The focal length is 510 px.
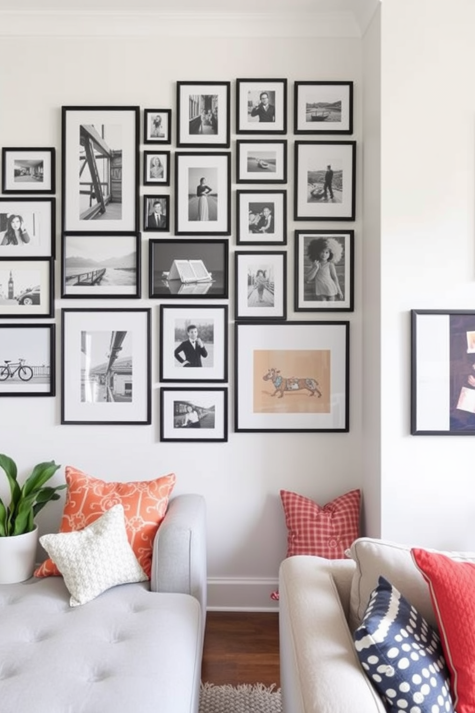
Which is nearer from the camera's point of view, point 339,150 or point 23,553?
point 23,553

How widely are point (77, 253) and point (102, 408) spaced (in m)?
0.77

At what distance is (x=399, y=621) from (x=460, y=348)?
132 centimetres

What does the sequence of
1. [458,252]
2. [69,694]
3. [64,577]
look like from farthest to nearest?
[458,252]
[64,577]
[69,694]

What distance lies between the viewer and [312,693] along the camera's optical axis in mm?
1051

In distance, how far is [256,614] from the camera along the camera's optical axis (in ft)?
8.14

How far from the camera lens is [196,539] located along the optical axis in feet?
6.34

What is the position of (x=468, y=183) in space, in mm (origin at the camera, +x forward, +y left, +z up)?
(2191, -995, 745)

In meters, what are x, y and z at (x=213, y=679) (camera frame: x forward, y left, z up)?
(1.97, 0.09, -1.25)

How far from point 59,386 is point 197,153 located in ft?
4.37

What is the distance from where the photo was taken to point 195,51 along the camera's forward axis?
2.48 metres

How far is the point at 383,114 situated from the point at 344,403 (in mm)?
1312

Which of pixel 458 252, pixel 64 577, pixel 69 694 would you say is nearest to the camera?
pixel 69 694

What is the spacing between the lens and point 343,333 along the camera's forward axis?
2.49 m

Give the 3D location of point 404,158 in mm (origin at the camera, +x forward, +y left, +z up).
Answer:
(2188, -721, 853)

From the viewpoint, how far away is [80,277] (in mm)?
2484

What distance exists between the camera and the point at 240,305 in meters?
2.49

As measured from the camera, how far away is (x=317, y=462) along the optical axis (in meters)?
2.52

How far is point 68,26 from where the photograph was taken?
2463 millimetres

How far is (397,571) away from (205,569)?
3.34ft

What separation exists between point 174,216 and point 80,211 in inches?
18.1

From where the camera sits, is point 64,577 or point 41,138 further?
point 41,138
